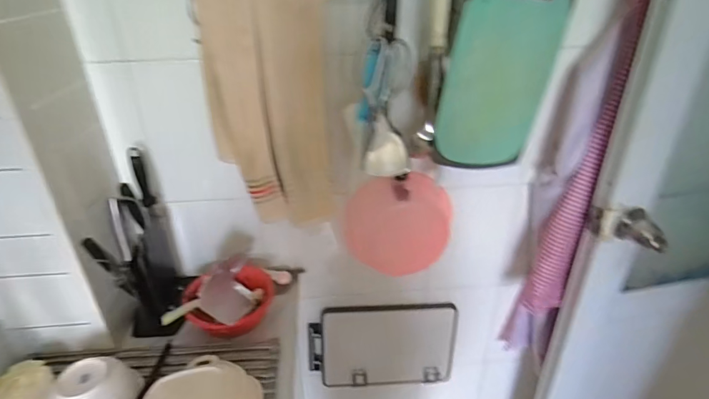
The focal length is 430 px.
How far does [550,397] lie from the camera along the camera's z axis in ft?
3.724

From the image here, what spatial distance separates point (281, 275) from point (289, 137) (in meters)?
0.426

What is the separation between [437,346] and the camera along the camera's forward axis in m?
1.194

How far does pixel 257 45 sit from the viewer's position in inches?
25.96

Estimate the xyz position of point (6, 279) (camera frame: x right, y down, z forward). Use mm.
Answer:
(-600, 137, 737)

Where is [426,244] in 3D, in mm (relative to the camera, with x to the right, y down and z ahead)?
(165, 102, 981)

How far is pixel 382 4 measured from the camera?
2.189 feet

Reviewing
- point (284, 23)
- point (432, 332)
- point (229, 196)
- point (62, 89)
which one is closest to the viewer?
point (284, 23)

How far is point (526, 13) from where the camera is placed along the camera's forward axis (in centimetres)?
69.6

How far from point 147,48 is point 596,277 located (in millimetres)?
1032

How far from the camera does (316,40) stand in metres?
0.659

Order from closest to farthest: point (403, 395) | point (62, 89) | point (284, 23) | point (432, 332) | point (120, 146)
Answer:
point (284, 23)
point (62, 89)
point (120, 146)
point (432, 332)
point (403, 395)

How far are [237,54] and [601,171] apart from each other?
2.301 ft

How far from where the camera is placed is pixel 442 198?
0.937m

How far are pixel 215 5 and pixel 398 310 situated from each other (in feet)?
2.780

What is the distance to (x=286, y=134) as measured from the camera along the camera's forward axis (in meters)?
0.713

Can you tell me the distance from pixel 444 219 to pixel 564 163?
26.8 centimetres

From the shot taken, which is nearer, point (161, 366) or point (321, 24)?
point (321, 24)

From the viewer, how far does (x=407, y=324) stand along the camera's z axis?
1.171 m

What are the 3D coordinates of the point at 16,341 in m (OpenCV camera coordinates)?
(-0.634, 0.266, 0.802)

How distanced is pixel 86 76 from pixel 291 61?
1.396 feet

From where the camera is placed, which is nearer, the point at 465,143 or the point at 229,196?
the point at 465,143

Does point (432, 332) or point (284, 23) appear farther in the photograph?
point (432, 332)
